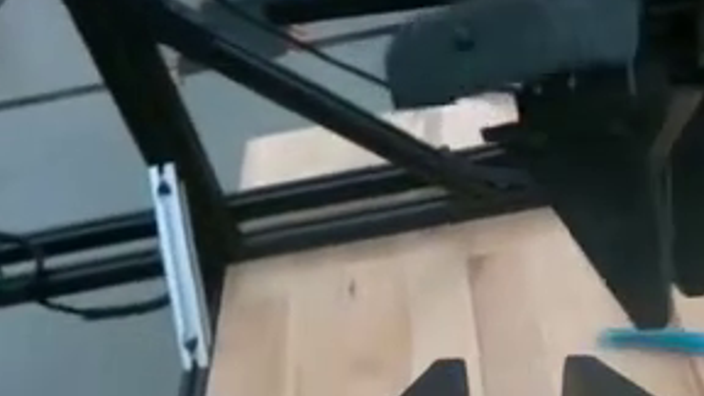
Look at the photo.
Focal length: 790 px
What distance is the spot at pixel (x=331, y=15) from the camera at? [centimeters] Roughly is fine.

94 centimeters.

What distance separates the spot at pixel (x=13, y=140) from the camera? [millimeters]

2729 millimeters.

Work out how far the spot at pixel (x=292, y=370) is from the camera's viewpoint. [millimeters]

566 millimeters.

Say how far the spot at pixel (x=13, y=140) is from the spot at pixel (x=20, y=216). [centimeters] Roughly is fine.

47 centimeters.

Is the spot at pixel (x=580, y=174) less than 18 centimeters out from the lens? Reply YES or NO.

NO.

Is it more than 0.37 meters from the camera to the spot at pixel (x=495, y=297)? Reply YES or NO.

YES.

